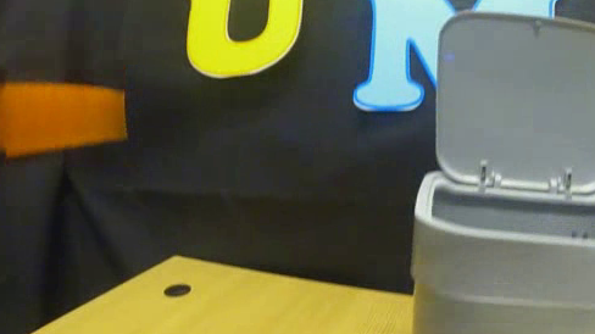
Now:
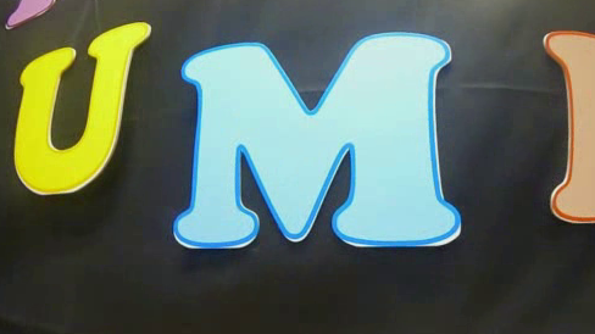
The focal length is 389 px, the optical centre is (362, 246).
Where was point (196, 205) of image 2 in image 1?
[373, 78]
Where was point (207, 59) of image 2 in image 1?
out of view
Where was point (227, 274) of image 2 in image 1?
[394, 133]
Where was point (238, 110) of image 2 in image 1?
[407, 14]
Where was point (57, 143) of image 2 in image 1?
[236, 37]
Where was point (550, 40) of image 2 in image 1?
out of view
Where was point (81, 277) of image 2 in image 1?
[253, 144]
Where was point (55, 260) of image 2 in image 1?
[227, 132]
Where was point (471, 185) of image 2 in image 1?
hidden
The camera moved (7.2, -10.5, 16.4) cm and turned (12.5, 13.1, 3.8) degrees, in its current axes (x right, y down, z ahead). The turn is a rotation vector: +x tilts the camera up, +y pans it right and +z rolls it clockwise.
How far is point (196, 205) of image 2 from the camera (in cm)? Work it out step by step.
In image 1: (373, 78)
Lens distortion: too large to triangulate
Depth ≈ 45.5 cm
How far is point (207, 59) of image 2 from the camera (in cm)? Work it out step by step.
In image 1: out of view, so can't triangulate
Depth ≈ 43.1 cm
